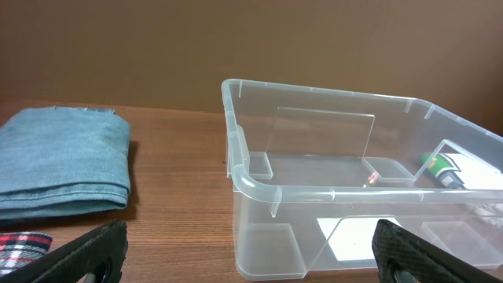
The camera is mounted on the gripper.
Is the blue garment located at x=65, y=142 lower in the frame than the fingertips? No.
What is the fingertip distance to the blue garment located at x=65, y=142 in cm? Approximately 35.2 centimetres.
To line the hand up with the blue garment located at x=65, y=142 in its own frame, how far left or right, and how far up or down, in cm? Left by 25.2 centimetres, down by 7.7 centimetres.
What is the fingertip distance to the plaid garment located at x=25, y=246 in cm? Approximately 22.9 centimetres.
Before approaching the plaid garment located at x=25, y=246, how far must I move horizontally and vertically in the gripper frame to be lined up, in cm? Left by 19.0 centimetres, down by 9.9 centimetres.
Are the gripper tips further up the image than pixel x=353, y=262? Yes.
